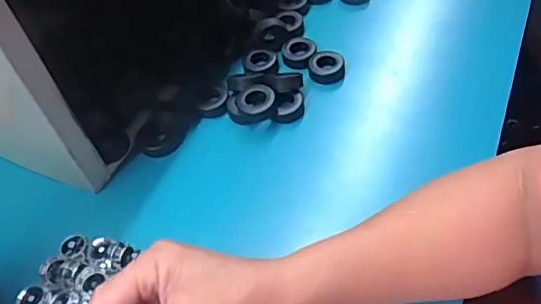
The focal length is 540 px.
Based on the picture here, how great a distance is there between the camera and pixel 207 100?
1.827ft

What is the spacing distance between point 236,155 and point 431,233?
0.233m

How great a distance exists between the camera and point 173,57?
580mm

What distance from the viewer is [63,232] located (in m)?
0.501

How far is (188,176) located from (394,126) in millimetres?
205

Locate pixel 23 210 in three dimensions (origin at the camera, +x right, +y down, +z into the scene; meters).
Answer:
(-0.225, 0.053, 0.518)

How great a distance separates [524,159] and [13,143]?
45.3 centimetres

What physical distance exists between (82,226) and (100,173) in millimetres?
50

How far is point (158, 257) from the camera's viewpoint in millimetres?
321

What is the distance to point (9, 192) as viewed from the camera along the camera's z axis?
529 millimetres

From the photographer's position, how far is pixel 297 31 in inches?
23.76

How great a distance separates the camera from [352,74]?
0.561 m

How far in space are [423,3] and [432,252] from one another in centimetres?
39.6

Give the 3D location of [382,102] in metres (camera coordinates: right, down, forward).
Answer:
(0.111, -0.048, 0.521)

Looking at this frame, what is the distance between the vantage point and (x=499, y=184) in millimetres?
358

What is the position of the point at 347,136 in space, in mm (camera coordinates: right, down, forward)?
(75, -15, 515)

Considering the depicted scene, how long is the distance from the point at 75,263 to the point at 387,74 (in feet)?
1.133

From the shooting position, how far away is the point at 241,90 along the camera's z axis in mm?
538
